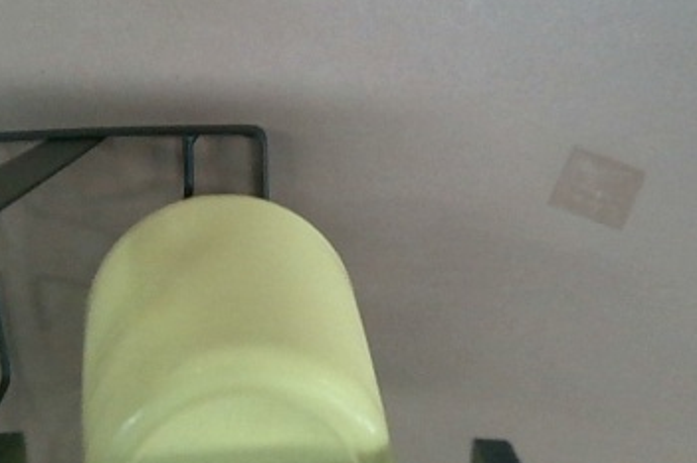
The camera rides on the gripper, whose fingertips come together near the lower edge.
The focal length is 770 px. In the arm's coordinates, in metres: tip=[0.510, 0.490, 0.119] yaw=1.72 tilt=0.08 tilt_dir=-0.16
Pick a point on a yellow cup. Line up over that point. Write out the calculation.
Yellow cup: at (232, 432)
Going straight down, the gripper lands at: (257, 457)
Error right in the image ≈ -0.002 m
Error up in the image ≈ 0.019 m
Image right, in the arm's axes = (cos(yaw), sin(yaw)) = (cos(1.72), sin(1.72)) = (-0.149, 0.989)
Image up, in the arm's axes = (-sin(yaw), cos(yaw)) = (-0.989, -0.149)
Move = error right * image right + error up * image up = -0.002 * (-0.149, 0.989) + 0.019 * (-0.989, -0.149) = (-0.018, -0.005) m
Target = tip + move = (0.510, 0.490) + (-0.018, -0.005) = (0.492, 0.485) m
Length of the move = sqrt((-0.018)^2 + (-0.005)^2) = 0.019 m
Lined up before the move (within 0.02 m)? 0.019 < 0.02, so yes
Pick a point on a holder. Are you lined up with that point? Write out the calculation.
Holder: at (66, 147)
Going straight down, the gripper lands at: (257, 457)
Error right in the image ≈ -0.073 m
Error up in the image ≈ 0.051 m
Image right, in the arm's axes = (cos(yaw), sin(yaw)) = (cos(1.72), sin(1.72)) = (-0.149, 0.989)
Image up, in the arm's axes = (-sin(yaw), cos(yaw)) = (-0.989, -0.149)
Move = error right * image right + error up * image up = -0.073 * (-0.149, 0.989) + 0.051 * (-0.989, -0.149) = (-0.040, -0.080) m
Target = tip + move = (0.510, 0.490) + (-0.040, -0.080) = (0.470, 0.410) m
Length of the move = sqrt((-0.040)^2 + (-0.080)^2) = 0.089 m
Lined up (within 0.02 m)? 0.089 >= 0.02, so no
